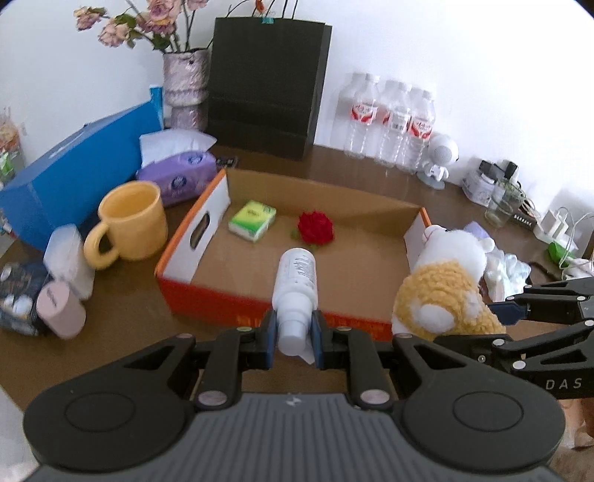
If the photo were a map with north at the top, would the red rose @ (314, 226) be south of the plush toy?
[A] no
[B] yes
[A]
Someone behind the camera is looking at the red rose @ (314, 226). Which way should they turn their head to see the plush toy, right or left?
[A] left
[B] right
[B]
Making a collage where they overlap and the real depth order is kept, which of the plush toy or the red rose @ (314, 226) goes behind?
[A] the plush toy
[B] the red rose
[B]
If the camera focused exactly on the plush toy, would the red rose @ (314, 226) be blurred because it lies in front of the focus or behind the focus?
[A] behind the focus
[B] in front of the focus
[A]
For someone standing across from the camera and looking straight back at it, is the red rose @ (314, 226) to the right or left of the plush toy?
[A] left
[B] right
[B]
